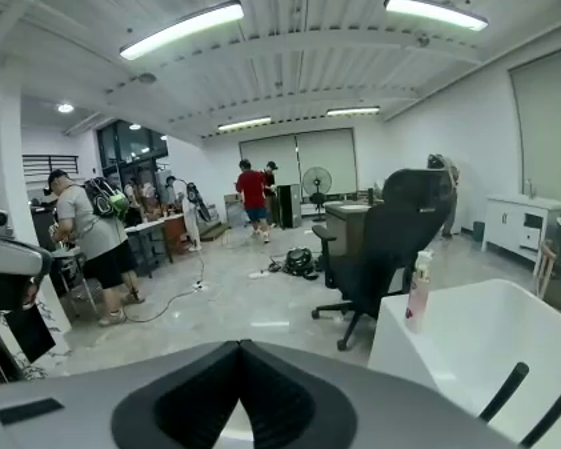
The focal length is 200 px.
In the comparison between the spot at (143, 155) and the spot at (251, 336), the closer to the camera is the spot at (251, 336).
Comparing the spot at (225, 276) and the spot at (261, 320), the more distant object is the spot at (225, 276).
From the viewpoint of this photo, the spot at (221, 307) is 1.7m away.
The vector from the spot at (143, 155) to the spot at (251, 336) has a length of 7.2m.
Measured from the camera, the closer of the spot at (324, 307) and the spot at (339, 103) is the spot at (324, 307).
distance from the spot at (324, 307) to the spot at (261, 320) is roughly 0.5m
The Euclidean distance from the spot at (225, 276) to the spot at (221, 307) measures 0.7m.
